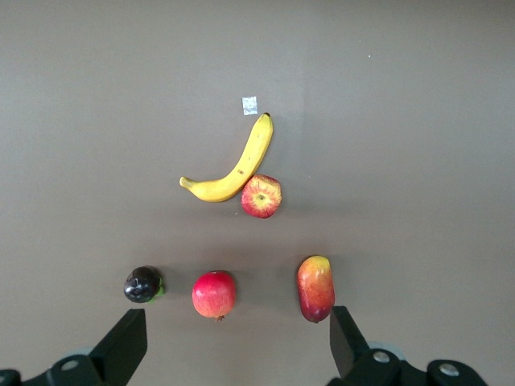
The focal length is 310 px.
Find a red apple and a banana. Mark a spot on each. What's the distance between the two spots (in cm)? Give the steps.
Red apple: at (261, 197), depth: about 49.8 cm
Banana: at (217, 190), depth: about 52.6 cm
Difference across the image: about 7.5 cm
Depth difference = 52.6 - 49.8 = 2.8 cm
Total distance = sqrt(difference across the image^2 + depth difference^2) = sqrt(7.5^2 + 2.8^2) = 8.0 cm
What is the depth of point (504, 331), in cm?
59.4
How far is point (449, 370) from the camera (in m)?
0.095
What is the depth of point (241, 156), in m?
0.547
